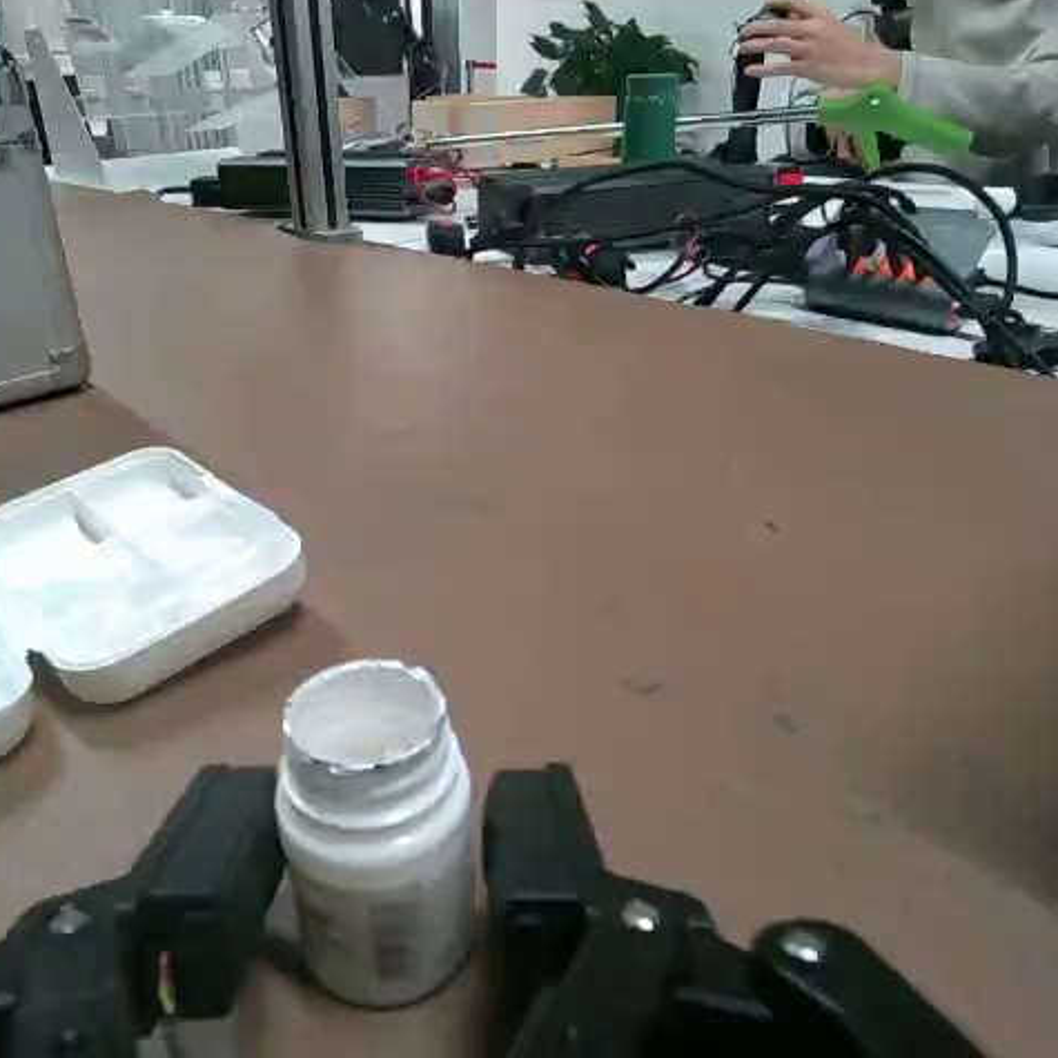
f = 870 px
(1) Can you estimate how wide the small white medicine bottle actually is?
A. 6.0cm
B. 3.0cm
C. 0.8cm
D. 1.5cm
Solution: B.
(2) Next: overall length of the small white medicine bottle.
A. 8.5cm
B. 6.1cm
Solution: B.
